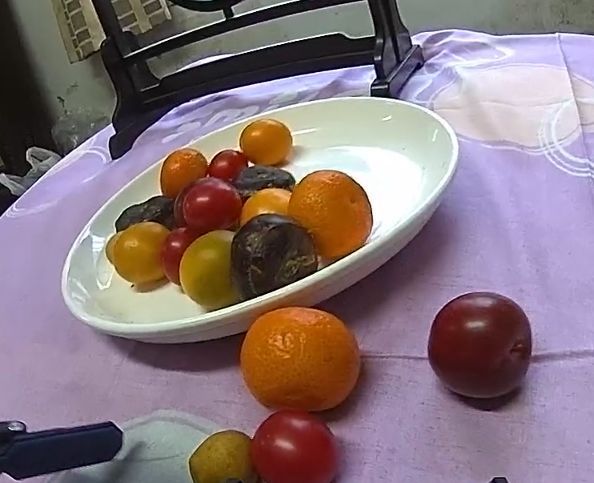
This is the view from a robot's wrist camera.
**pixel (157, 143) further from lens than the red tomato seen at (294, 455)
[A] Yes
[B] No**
[A] Yes

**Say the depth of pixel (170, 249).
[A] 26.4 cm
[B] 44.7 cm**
[A] 26.4 cm

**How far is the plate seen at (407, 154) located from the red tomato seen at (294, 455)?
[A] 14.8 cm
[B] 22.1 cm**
[B] 22.1 cm

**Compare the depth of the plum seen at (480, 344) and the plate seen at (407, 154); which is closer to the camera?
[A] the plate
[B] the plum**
[B] the plum

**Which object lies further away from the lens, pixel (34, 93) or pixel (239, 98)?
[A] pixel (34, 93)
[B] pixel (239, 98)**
[A] pixel (34, 93)

